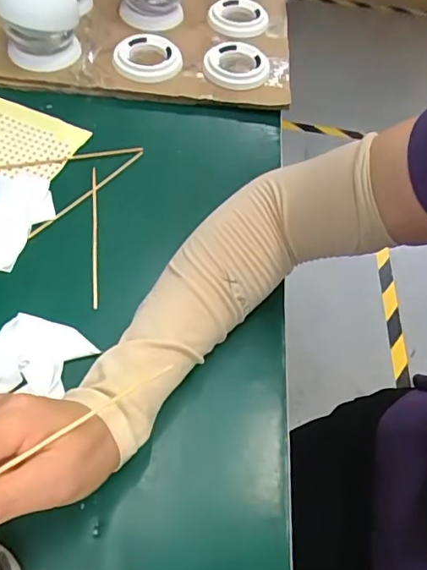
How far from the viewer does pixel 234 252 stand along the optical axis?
1.159ft

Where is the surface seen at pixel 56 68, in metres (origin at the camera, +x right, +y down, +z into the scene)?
(-0.165, -0.228, 0.530)

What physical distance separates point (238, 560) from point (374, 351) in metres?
0.948

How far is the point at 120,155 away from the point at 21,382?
9.56 inches

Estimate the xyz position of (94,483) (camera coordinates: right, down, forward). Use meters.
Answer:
(-0.061, 0.101, 0.262)

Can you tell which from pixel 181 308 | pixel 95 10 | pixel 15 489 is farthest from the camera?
pixel 95 10

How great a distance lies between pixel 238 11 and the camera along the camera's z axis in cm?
61.6

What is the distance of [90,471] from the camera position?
0.256m

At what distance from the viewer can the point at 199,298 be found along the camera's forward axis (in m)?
0.334

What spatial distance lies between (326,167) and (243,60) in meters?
0.273

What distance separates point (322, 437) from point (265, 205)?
11.60 inches

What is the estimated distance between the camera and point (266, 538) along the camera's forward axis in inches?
15.66

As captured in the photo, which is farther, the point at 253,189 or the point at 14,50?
the point at 14,50

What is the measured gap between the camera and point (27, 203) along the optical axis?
1.426ft

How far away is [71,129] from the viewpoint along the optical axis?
1.626ft

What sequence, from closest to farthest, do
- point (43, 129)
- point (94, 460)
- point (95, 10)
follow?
1. point (94, 460)
2. point (43, 129)
3. point (95, 10)

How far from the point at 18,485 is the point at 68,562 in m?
0.103

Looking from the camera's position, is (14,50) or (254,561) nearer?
(254,561)

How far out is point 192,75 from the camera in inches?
21.00

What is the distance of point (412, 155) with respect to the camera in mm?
280

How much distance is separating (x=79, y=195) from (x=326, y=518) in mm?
365

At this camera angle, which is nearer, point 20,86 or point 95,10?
point 20,86

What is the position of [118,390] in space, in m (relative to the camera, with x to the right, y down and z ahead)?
(-0.054, 0.060, 0.289)
